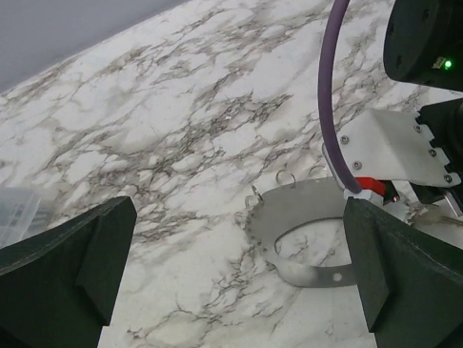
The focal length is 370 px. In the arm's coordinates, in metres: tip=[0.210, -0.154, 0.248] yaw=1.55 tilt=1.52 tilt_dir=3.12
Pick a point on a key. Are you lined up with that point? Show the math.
Key: at (425, 214)
Going straight down, the gripper lands at: (291, 336)
Gap right in the image ≈ 0.144 m
Gap up in the image ≈ 0.108 m
Image right, in the arm's axes = (cos(yaw), sin(yaw)) = (cos(1.55), sin(1.55)) = (0.021, 1.000)
Image up, in the arm's axes = (-sin(yaw), cos(yaw)) = (-1.000, 0.021)
Move = gap right * image right + gap up * image up = 0.144 * (0.021, 1.000) + 0.108 * (-1.000, 0.021) = (-0.105, 0.146) m
New position = tip + move = (0.210, -0.154) + (-0.105, 0.146) = (0.105, -0.008) m
Length of the move = sqrt((-0.105)^2 + 0.146^2) = 0.180 m
Lined up (within 0.02 m)? 0.180 >= 0.02, so no
